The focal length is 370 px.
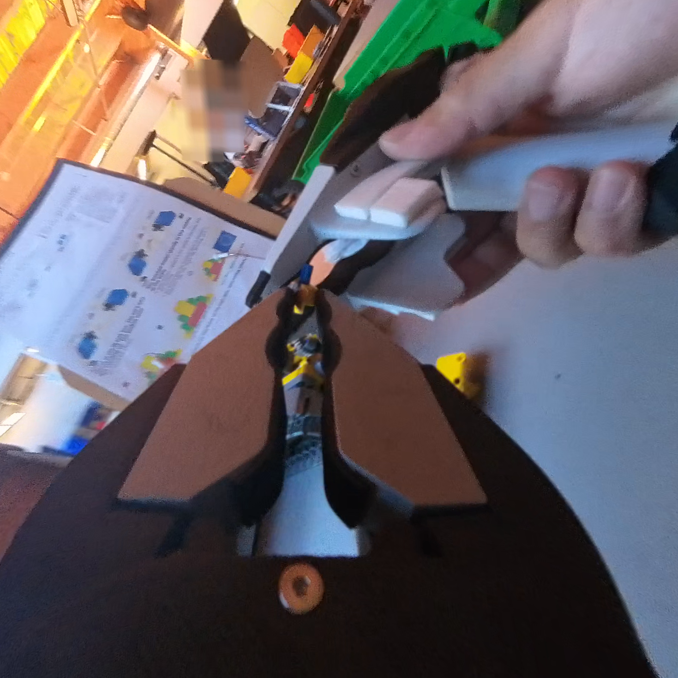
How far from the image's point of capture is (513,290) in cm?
25.5

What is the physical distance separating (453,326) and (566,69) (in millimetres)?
181

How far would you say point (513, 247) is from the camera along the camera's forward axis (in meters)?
0.165

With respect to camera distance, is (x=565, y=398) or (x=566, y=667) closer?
(x=566, y=667)

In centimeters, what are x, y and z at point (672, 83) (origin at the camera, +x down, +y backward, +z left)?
(-7.5, -11.6, -9.6)

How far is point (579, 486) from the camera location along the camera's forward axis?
177 mm

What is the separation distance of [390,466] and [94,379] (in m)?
0.522

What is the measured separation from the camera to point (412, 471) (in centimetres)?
7.2

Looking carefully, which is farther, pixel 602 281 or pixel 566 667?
pixel 602 281

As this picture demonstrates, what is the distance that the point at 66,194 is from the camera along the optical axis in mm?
558

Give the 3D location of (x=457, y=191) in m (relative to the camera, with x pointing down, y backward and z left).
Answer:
(-0.060, -0.152, -0.046)

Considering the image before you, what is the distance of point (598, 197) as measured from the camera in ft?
0.392

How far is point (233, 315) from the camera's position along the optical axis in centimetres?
49.8

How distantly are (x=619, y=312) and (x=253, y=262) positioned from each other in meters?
0.420

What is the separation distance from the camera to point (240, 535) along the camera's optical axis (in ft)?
1.090

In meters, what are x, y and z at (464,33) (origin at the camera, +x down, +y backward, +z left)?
(-0.280, -0.344, -0.112)

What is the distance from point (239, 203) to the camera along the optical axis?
0.532 m

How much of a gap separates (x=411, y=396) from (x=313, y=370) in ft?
0.767

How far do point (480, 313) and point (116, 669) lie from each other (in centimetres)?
26.4

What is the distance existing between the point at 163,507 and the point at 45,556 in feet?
0.057
